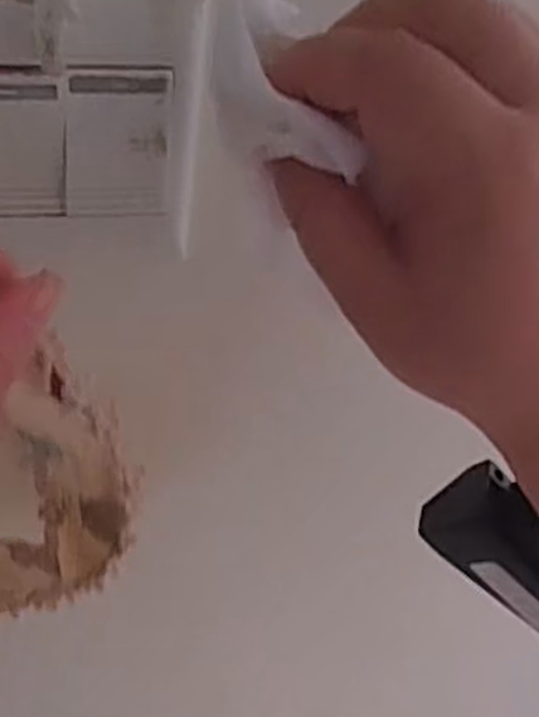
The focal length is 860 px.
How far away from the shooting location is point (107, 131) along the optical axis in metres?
0.269

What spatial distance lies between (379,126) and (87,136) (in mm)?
94

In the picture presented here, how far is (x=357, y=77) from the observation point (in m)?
0.220

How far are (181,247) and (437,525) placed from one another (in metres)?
0.131

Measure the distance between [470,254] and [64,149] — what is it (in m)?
0.126

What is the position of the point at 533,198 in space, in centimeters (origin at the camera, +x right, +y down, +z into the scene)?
(5.8, -3.4, 21.1)

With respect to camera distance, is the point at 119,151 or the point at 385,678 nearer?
the point at 119,151

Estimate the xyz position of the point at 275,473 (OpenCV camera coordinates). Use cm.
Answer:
(0.5, 12.0, 88.1)

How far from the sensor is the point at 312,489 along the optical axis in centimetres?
91.1

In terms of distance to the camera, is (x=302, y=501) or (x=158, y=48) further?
(x=302, y=501)

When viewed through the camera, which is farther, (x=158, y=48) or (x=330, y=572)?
(x=330, y=572)

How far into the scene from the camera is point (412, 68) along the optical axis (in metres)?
0.214

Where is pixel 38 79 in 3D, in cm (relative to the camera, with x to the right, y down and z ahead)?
(-6.6, -7.8, 25.5)

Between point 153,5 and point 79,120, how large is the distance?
0.037 meters

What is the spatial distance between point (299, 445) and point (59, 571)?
60.0cm

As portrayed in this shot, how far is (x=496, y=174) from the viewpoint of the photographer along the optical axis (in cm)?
21.0

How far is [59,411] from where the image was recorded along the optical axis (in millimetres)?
249

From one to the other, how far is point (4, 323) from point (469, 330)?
0.116 m

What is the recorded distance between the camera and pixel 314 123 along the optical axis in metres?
0.228

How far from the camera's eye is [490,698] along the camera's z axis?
3.296 feet

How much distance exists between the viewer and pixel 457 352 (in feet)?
0.756
